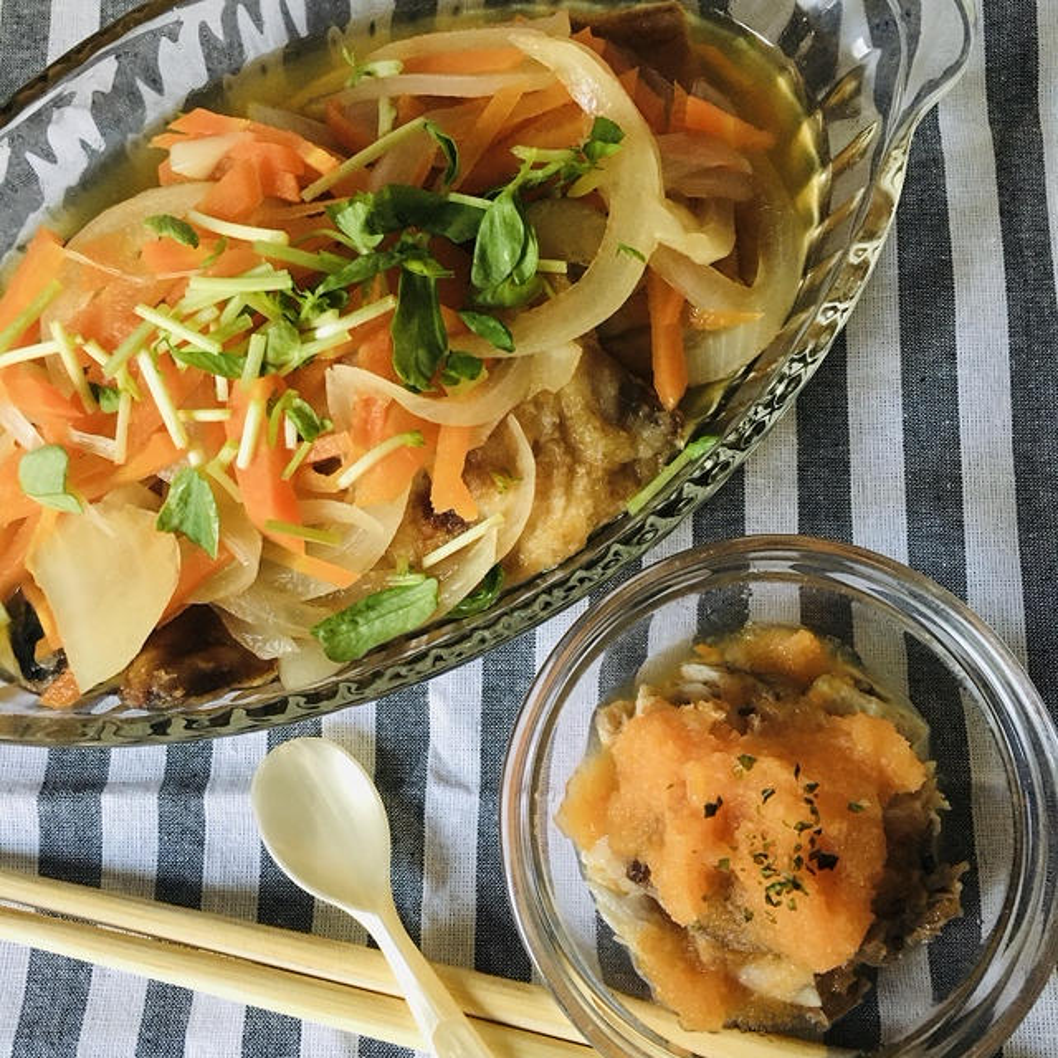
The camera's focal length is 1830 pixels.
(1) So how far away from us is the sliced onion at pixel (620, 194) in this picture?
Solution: 14.2in, roughly.
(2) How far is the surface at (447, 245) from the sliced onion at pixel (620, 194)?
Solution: It comes to 1.4in.
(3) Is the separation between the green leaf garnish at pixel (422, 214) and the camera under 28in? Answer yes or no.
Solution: yes
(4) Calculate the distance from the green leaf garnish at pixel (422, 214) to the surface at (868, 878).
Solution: I'd say 6.3in.
